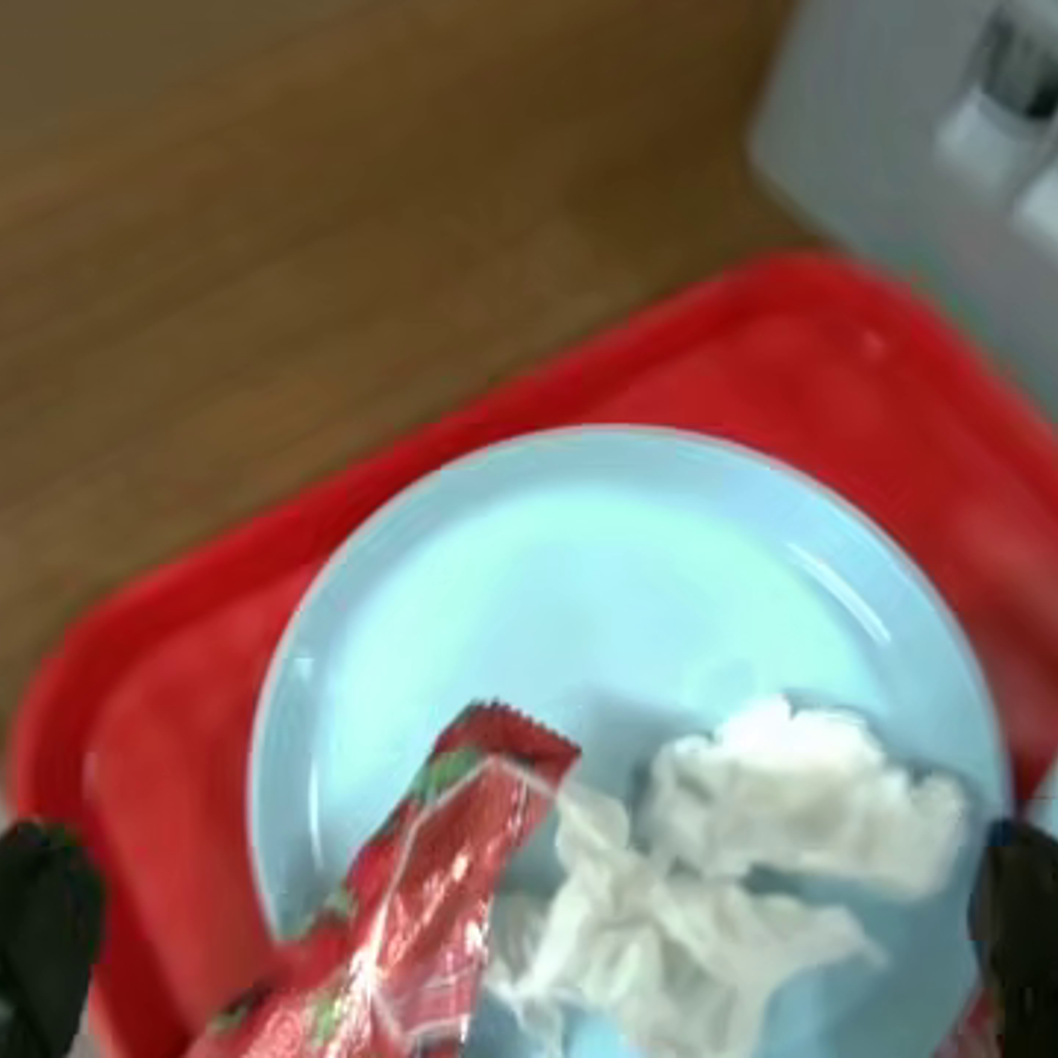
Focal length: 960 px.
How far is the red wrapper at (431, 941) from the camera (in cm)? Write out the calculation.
Real span: about 3.5 cm
Endpoints: (347, 874), (481, 980)
Apparent span = sqrt((481 - 347)^2 + (980 - 874)^2) = 171 px
Distance = focal length * real span / apparent span = 960 * 3.5 / 171 = 19.6 cm
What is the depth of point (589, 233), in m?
0.329
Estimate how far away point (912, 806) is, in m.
0.241
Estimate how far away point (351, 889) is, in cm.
19.9
